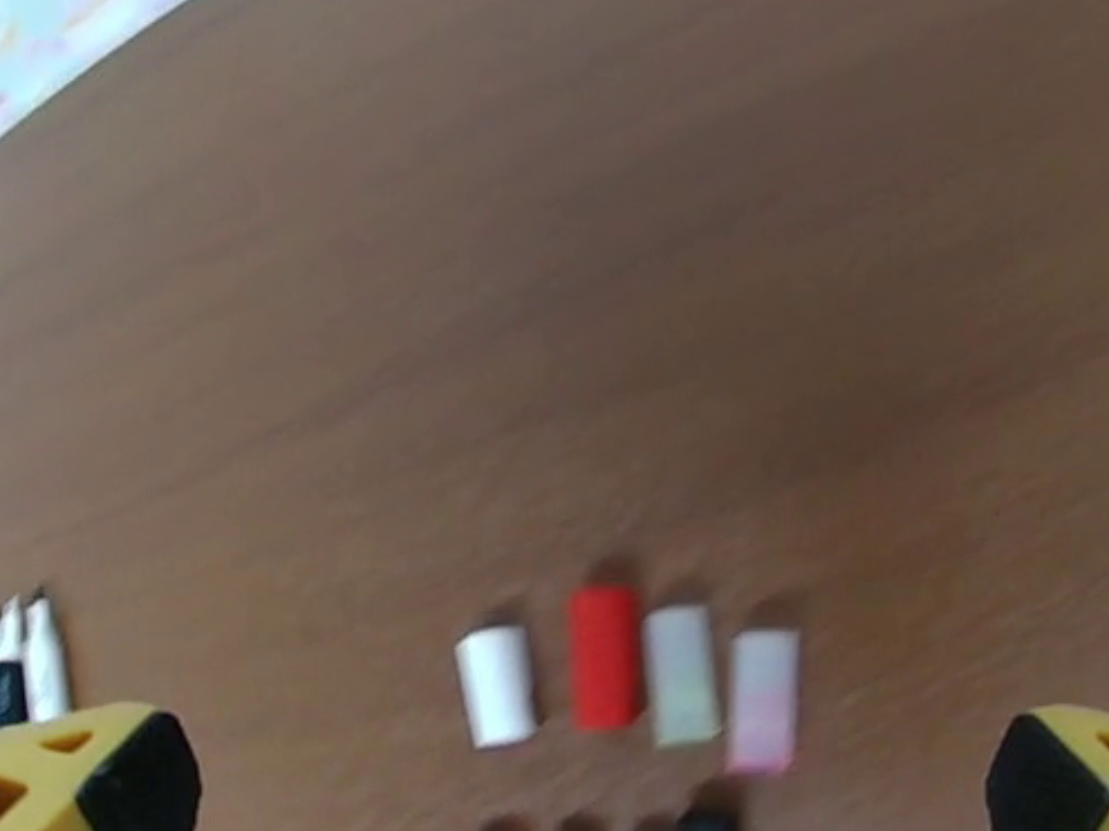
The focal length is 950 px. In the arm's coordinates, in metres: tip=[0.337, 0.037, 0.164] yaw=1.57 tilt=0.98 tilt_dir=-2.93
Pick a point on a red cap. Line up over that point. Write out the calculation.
Red cap: pixel (606, 610)
Spot straight below the gripper: (816, 731)
Offset right in the image: about -0.053 m
Offset up in the image: about 0.036 m
Image right, in the arm's axes = (cos(yaw), sin(yaw)) = (cos(1.57), sin(1.57)) = (0.001, 1.000)
Image up, in the arm's axes = (-sin(yaw), cos(yaw)) = (-1.000, 0.001)
Move = offset right * image right + offset up * image up = -0.053 * (0.001, 1.000) + 0.036 * (-1.000, 0.001) = (-0.036, -0.053) m
Goal = tip + move = (0.337, 0.037) + (-0.036, -0.053) = (0.301, -0.016) m
Distance to move = sqrt((-0.036)^2 + (-0.053)^2) = 0.064 m
Lined up before moving (within 0.02 m)? 0.064 >= 0.02, so no
